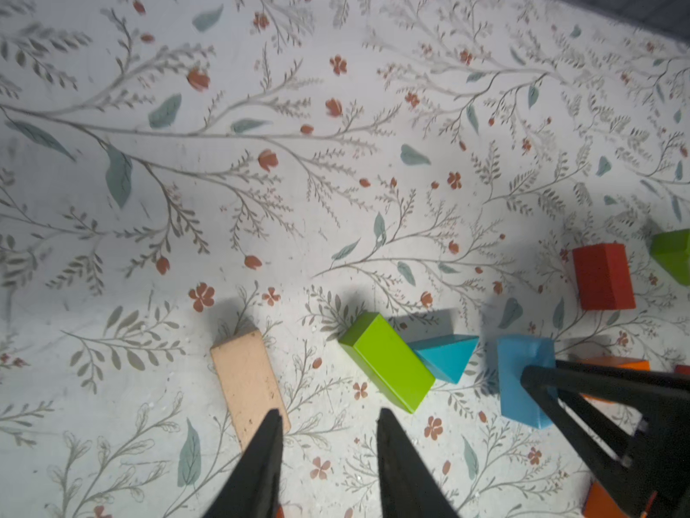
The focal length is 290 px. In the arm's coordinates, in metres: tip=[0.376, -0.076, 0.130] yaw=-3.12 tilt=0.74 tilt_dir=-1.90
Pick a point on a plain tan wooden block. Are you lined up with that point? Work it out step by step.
Plain tan wooden block: at (248, 380)
Where the gripper would land if it went straight down: (281, 373)
Offset right in the image ≈ -0.023 m
Offset up in the image ≈ 0.001 m
Image right, in the arm's axes = (cos(yaw), sin(yaw)) = (cos(-3.12), sin(-3.12)) = (-1.000, -0.022)
Image up, in the arm's axes = (-sin(yaw), cos(yaw)) = (0.022, -1.000)
Move = offset right × image right + offset up × image up = -0.023 × (-1.000, -0.022) + 0.001 × (0.022, -1.000) = (0.023, 0.000) m
Target = tip + move = (0.376, -0.076) + (0.023, 0.000) = (0.399, -0.076) m
Length of the move = √(0.023² + 0.000²) = 0.023 m
Lined up (within 0.02 m)? 0.023 ≥ 0.02, so no
